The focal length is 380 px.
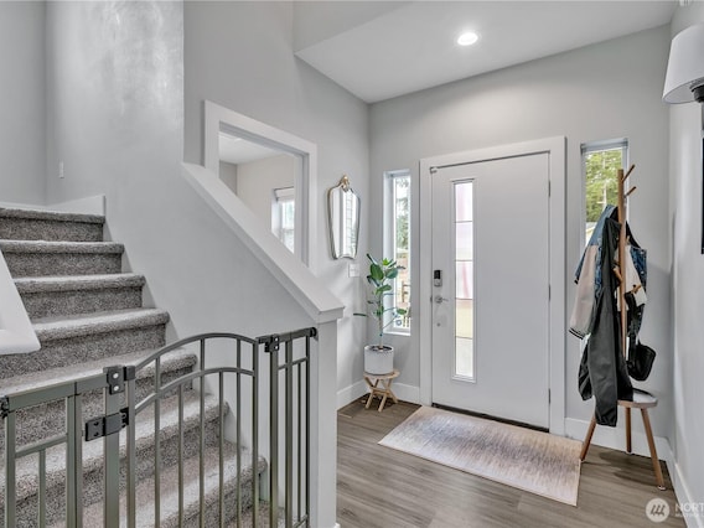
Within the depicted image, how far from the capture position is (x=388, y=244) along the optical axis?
3544 mm

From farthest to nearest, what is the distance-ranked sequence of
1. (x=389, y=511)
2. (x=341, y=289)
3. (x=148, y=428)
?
(x=341, y=289) → (x=389, y=511) → (x=148, y=428)

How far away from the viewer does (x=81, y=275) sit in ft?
7.35

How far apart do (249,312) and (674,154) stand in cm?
258

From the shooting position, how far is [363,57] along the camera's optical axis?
2817 mm

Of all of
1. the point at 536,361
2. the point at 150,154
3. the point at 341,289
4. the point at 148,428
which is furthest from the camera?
the point at 341,289

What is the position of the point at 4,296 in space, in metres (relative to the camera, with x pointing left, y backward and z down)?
(1.05, -1.17, 0.10)

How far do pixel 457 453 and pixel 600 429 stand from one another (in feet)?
3.29

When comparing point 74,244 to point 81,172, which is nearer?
point 74,244

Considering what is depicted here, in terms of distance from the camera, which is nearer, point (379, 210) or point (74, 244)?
point (74, 244)

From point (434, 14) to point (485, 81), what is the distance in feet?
2.84

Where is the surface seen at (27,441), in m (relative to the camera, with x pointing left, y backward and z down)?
(1.16, -1.40, 0.64)

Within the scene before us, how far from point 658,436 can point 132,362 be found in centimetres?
308

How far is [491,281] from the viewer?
2.95m

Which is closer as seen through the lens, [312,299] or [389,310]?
[312,299]

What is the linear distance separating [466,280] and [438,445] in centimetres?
127

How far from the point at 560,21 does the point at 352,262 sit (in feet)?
7.43

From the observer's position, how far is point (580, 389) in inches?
84.9

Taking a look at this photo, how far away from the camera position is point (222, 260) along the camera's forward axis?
187 centimetres

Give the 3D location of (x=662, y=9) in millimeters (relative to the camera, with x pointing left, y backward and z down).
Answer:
(-1823, -2162, -1493)

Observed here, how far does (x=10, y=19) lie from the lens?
3075 millimetres

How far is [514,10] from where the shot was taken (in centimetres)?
224

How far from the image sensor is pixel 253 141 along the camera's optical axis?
263 cm
